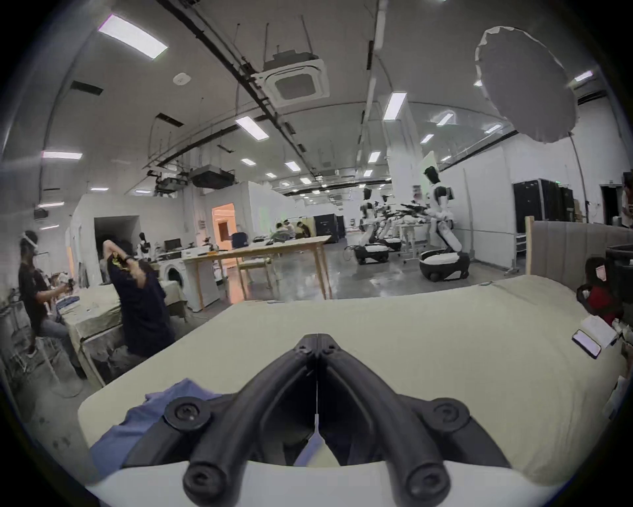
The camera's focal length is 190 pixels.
sensor-to-spot at (393, 275) distance: 2.79 m
the spot at (227, 179) distance from lens: 6.26 m
lens-to-spot at (346, 261) distance: 4.51 m
the spot at (296, 299) depth: 2.41 m
measured depth of the spot at (183, 208): 6.41 m
distance camera to the spot at (451, 376): 0.33 m
depth to the spot at (400, 197): 5.31 m
